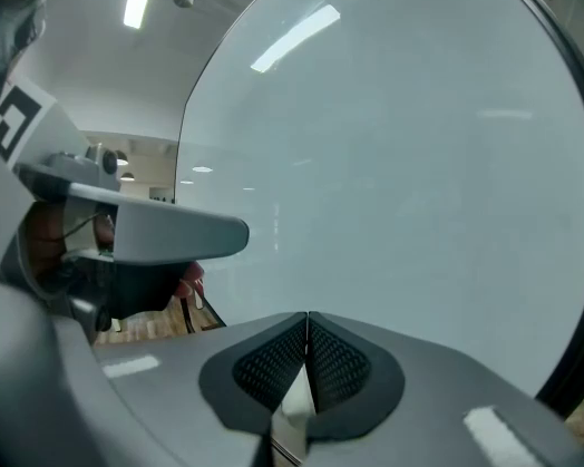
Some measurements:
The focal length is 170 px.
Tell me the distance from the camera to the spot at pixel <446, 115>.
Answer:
Roughly 3.1 inches
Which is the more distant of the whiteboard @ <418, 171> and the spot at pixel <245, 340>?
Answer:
The whiteboard @ <418, 171>
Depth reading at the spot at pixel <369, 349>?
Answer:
Roughly 2.3 inches
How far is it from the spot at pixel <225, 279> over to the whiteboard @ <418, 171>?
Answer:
Roughly 15.3 inches
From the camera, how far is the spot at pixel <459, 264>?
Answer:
Roughly 3.3 inches
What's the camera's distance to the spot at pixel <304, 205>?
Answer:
Roughly 7.4 inches
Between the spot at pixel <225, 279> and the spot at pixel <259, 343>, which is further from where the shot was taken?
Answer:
The spot at pixel <225, 279>
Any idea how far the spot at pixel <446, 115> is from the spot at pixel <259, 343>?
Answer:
Roughly 7.3 inches
